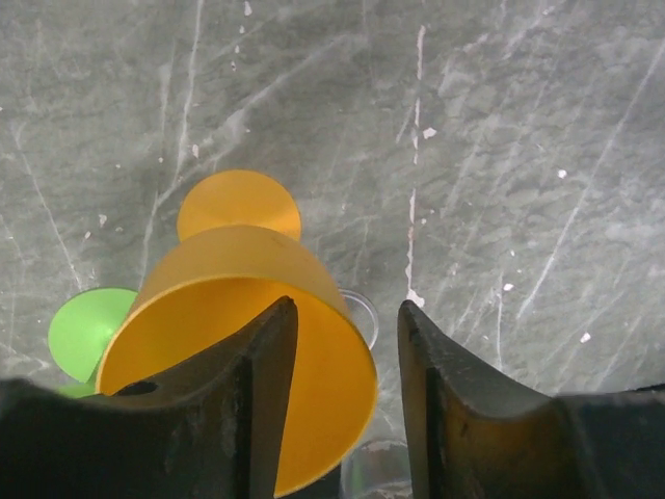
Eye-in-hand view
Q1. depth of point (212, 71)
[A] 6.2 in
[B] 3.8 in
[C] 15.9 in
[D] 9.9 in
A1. D

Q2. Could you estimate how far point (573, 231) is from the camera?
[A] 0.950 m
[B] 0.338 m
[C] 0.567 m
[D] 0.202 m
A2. B

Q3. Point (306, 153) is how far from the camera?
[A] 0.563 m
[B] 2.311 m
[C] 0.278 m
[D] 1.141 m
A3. C

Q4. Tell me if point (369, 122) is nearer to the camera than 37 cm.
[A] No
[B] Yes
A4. B

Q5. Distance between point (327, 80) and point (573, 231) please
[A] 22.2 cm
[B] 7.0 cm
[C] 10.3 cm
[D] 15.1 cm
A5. A

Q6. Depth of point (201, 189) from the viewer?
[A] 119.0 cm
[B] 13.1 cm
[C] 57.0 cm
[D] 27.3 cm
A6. D

